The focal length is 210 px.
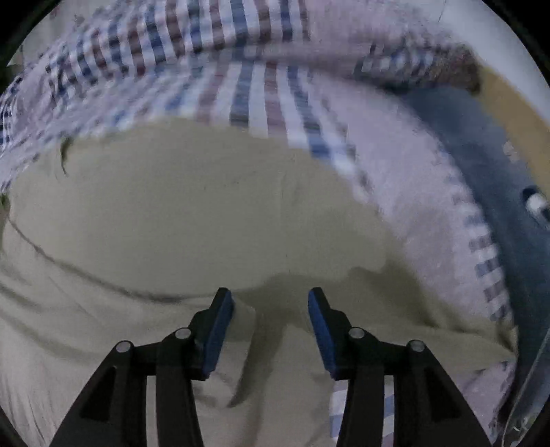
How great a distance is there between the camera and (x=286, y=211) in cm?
20.0

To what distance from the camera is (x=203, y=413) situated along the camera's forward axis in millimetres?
107

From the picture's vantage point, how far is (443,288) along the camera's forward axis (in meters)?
0.20

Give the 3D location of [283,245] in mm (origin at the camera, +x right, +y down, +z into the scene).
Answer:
(11, 7, 184)

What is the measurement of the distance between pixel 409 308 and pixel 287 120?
0.28 meters

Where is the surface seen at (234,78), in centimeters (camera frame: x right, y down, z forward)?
(-6.8, -29.6, 30.7)

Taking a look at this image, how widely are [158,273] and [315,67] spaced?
1.722 ft

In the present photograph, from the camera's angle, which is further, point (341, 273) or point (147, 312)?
point (341, 273)

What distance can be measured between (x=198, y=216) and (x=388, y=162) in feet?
0.89

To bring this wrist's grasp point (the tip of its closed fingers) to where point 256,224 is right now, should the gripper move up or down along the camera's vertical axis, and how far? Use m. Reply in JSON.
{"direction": "up", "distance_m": 0.049}

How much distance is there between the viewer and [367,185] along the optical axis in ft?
0.77

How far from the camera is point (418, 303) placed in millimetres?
179

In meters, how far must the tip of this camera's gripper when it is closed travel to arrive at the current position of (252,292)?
0.04

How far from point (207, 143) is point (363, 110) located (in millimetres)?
320

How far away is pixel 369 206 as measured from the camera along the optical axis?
22.1 centimetres

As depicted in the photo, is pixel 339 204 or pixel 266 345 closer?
pixel 266 345

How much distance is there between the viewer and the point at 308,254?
0.607 ft

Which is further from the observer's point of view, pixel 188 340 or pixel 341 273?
pixel 341 273

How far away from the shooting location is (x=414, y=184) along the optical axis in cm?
26.4

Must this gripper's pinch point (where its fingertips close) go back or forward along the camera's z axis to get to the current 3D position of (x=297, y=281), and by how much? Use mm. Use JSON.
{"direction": "forward", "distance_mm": 42}

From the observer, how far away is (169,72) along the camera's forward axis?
1.049 ft

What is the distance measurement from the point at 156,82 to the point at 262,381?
0.51 meters

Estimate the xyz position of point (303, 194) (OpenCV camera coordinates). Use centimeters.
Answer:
(3.3, -4.4, 21.3)

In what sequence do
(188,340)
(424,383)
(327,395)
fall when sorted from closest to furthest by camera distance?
(424,383) < (188,340) < (327,395)

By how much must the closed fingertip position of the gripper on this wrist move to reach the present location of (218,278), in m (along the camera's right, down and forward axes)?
(-0.043, -0.005, 0.032)

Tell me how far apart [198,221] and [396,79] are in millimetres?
654

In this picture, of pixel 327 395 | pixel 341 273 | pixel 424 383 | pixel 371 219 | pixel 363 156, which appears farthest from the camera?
pixel 363 156
